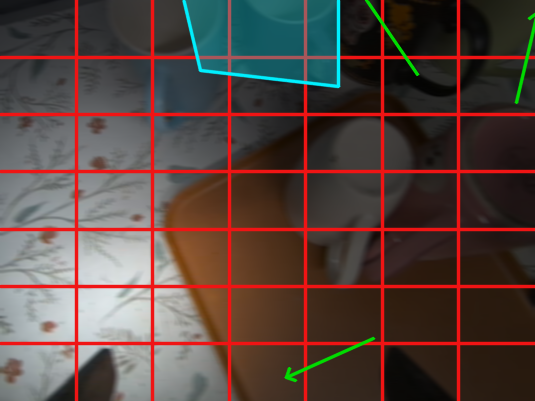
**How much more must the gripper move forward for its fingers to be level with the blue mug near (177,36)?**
10 inches forward.

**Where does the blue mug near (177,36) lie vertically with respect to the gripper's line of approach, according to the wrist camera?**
Moving 3 inches up aligns it.

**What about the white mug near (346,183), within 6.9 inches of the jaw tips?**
Yes.

